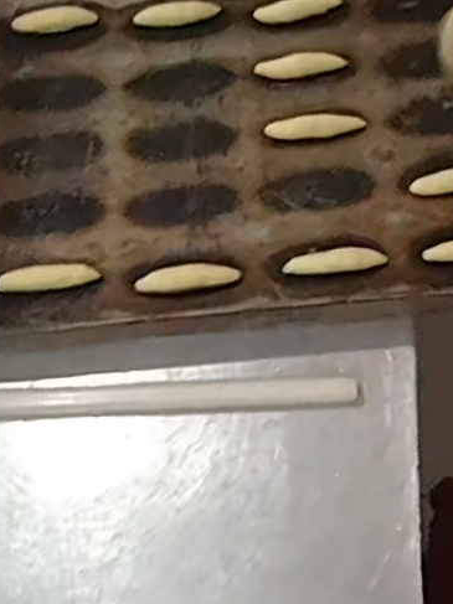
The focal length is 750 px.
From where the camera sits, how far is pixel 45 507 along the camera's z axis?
537mm

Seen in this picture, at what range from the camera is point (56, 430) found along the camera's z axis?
55.7 centimetres

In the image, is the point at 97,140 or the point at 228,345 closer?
the point at 228,345

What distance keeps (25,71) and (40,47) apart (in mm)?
26

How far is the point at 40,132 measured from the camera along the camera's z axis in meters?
0.638

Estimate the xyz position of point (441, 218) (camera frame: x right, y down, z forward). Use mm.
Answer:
(170, -66, 585)

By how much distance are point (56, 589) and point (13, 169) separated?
0.325 m

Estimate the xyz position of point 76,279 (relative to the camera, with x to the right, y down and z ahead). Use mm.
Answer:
(-113, -17, 581)

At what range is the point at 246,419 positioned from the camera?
21.87 inches

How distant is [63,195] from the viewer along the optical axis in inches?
24.29

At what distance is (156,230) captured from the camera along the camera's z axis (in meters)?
0.602

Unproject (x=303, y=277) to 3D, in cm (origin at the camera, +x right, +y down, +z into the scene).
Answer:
(6.0, -1.9, 57.8)

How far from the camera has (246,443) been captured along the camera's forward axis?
21.64 inches

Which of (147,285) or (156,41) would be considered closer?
(147,285)

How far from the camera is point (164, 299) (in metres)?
0.582

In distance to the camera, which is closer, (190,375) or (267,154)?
(190,375)

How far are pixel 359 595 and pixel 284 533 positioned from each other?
0.210 feet

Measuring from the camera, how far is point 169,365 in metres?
0.571

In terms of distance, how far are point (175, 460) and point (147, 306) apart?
0.384 feet

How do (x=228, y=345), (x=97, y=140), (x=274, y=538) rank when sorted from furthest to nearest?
(x=97, y=140) → (x=228, y=345) → (x=274, y=538)

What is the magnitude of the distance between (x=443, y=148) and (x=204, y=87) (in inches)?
8.38

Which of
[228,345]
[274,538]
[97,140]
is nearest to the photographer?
[274,538]

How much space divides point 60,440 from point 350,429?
0.209 meters
